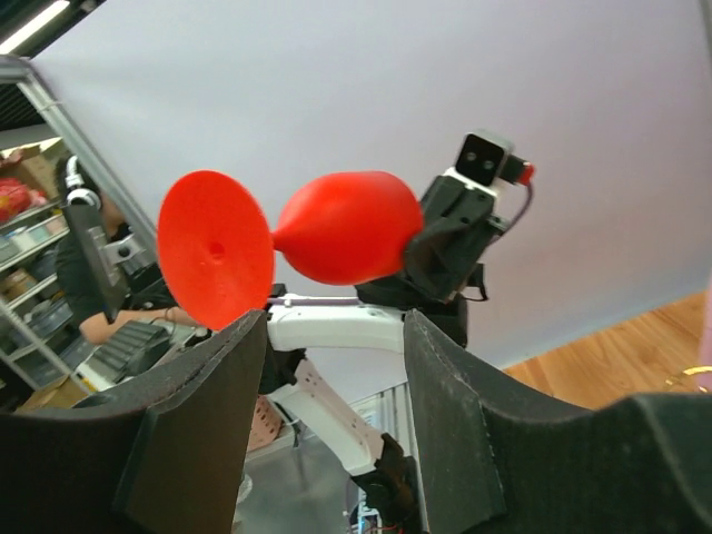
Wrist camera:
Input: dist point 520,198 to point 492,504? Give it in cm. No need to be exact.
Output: 81 centimetres
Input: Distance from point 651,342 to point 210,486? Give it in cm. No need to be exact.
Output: 88 centimetres
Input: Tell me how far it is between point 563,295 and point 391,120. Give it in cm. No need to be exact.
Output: 50 centimetres
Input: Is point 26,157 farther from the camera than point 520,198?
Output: Yes
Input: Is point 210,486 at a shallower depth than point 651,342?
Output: Yes
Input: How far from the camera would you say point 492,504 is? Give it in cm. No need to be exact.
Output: 6 centimetres
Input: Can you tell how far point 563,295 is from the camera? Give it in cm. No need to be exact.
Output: 89 centimetres
